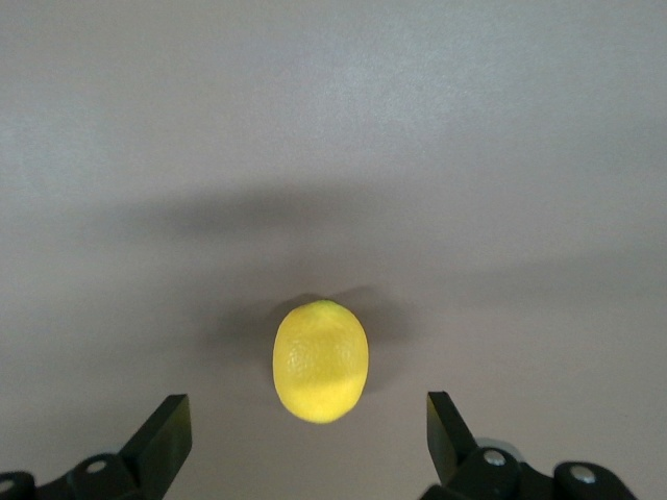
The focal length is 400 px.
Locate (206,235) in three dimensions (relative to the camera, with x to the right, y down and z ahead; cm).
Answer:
(-9.0, -1.1, 28.2)

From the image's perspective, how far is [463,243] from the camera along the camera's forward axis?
0.914 ft

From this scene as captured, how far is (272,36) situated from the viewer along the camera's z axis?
248 mm

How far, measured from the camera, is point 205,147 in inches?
10.49

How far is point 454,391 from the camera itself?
308 mm

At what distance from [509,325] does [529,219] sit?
79 millimetres

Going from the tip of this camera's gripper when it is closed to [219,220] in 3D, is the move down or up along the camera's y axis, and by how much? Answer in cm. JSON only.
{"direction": "up", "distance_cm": 8.1}

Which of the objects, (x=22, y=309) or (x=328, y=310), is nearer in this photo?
(x=328, y=310)

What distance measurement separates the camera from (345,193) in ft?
0.892

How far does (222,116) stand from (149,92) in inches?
1.93

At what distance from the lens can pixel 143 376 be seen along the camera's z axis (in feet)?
1.026

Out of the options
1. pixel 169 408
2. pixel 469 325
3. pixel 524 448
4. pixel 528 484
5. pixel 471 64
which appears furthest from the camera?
pixel 524 448

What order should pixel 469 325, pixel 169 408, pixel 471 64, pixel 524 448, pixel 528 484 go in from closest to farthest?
pixel 528 484 → pixel 169 408 → pixel 471 64 → pixel 469 325 → pixel 524 448

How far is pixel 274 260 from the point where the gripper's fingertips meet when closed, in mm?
137

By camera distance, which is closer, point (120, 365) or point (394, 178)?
point (394, 178)

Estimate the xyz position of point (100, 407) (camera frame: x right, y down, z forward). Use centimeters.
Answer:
(-18.9, 12.6, 32.1)

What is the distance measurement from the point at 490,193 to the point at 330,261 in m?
0.118

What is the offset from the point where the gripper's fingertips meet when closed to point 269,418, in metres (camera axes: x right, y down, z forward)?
(-0.042, 0.073, 0.156)

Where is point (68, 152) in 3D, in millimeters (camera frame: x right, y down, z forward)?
(-181, -67, 270)

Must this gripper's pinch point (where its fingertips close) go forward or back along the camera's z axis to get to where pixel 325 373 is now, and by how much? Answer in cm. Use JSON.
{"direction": "forward", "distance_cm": 8.1}

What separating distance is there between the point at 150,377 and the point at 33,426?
11.3cm

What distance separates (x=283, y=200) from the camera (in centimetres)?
27.4

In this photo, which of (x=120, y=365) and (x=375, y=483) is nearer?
(x=120, y=365)

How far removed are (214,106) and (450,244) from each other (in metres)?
0.182

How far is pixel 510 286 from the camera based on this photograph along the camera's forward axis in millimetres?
286

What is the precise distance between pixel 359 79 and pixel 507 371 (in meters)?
0.235

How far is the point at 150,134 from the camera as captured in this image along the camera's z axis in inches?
10.44
